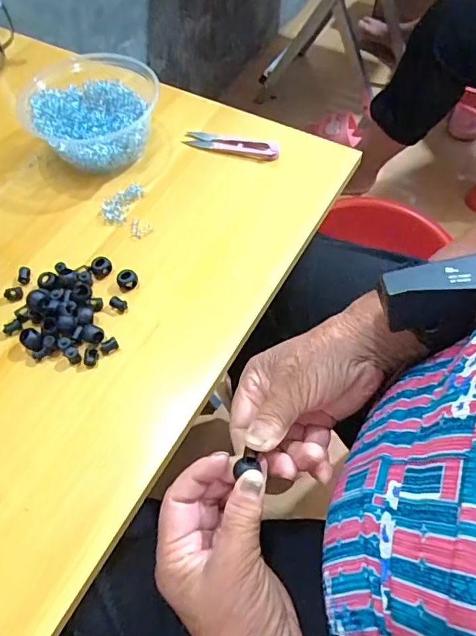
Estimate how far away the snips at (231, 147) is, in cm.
49.3
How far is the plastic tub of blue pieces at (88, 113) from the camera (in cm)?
48.6
